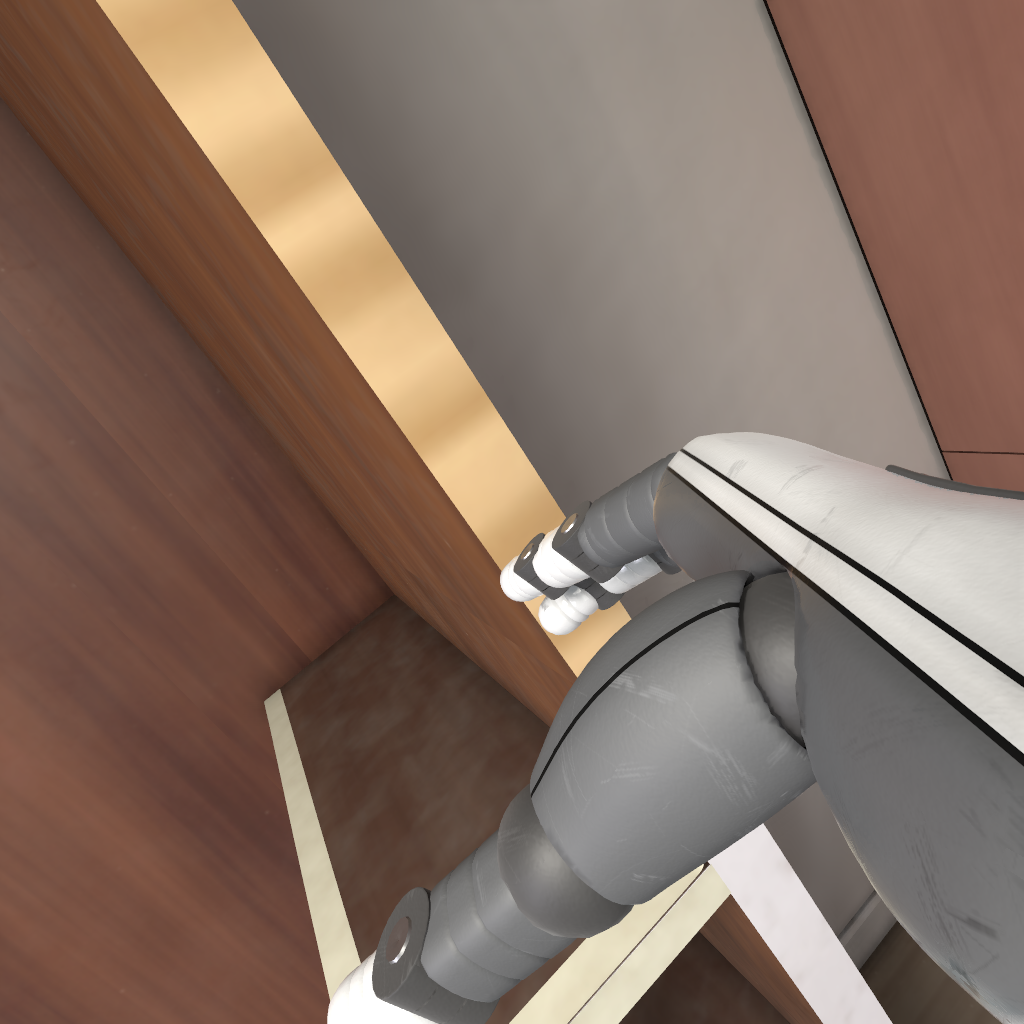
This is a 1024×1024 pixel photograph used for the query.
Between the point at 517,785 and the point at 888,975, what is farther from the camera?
the point at 888,975

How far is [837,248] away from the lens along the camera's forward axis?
1.195m

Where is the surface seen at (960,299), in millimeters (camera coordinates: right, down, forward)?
(736, -349, 1112)

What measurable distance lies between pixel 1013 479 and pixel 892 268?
0.458 m

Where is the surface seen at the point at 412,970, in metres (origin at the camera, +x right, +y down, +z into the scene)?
(-0.015, 0.071, 0.105)

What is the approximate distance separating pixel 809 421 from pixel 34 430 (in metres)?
1.155

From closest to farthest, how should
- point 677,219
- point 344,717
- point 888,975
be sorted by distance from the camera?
point 344,717
point 677,219
point 888,975

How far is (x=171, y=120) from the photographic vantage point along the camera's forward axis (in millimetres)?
222

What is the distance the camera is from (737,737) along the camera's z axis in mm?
79

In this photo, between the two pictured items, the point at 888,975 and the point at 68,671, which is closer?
the point at 68,671

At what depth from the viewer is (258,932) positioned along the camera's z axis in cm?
88.3

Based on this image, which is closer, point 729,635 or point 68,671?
point 729,635

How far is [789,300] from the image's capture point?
116.3cm

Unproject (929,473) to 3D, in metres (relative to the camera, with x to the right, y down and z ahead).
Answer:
(0.840, -0.078, 1.363)

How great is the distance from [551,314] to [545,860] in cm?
95.0

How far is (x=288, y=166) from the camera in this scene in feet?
0.746

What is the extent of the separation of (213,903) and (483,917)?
0.948 metres

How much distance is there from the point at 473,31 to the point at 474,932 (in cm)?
105.3

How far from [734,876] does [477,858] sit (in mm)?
304

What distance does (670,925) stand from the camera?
33.5cm

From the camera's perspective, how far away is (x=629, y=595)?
1092mm

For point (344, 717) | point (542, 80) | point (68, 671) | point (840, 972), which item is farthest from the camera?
point (542, 80)

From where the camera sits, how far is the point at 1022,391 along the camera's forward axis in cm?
113.1
